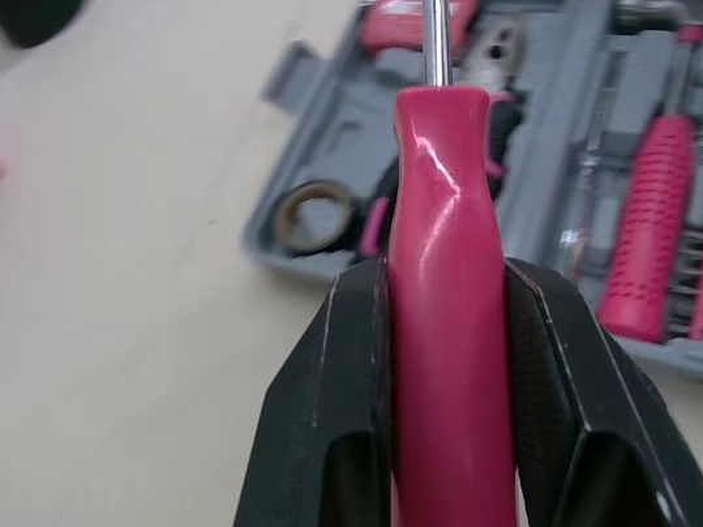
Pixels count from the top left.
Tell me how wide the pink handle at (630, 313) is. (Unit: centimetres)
roughly 2.1 cm
